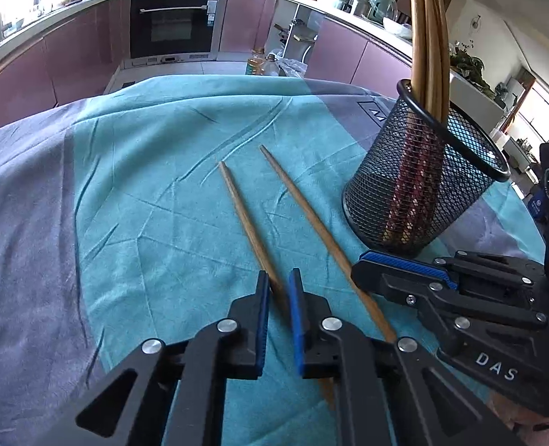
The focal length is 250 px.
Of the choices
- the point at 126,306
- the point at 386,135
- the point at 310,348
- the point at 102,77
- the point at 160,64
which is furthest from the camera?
the point at 160,64

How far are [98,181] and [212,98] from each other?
0.128m

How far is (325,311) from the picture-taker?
0.093m

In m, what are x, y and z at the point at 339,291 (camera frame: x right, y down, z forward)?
(0.039, 0.041, 0.140)

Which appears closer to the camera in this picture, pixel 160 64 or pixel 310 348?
pixel 310 348

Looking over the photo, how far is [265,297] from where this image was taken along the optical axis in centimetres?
10.3

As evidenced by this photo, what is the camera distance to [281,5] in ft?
4.330

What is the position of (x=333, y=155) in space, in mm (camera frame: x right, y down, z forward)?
(53, -60, 210)

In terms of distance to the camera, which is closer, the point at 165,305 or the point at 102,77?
the point at 165,305

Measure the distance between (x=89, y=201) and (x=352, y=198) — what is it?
183 millimetres

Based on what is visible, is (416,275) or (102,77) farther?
(102,77)

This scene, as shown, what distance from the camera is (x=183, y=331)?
10.8cm

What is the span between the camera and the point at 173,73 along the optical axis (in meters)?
1.654

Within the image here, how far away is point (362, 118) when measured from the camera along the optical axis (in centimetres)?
26.8

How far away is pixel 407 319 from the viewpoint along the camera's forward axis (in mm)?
136

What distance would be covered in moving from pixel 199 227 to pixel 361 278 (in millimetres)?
98

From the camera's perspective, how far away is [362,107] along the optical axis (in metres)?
0.282

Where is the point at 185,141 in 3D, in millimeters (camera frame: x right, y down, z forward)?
(-70, -63, 177)

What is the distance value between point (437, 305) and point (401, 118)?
99 mm

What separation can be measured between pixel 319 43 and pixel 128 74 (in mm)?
1612

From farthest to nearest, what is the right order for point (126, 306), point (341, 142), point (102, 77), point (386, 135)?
point (102, 77) > point (341, 142) > point (386, 135) > point (126, 306)

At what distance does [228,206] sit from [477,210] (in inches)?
11.60

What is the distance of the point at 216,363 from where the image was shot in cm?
6.3
